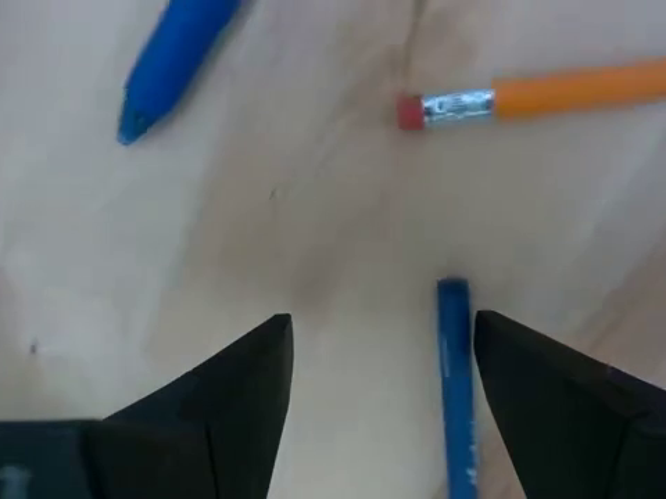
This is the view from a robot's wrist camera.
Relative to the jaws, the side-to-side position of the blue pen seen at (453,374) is 1.9 cm right.
